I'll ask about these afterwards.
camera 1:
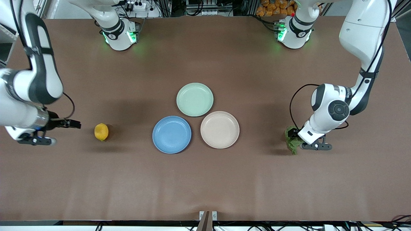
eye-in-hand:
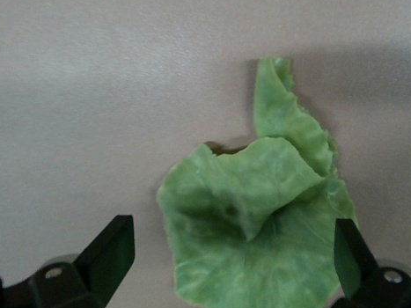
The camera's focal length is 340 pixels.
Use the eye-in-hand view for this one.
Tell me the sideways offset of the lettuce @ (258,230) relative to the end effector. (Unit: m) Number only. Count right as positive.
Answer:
0.011
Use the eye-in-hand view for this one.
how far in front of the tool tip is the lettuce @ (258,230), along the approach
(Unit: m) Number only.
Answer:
0.016
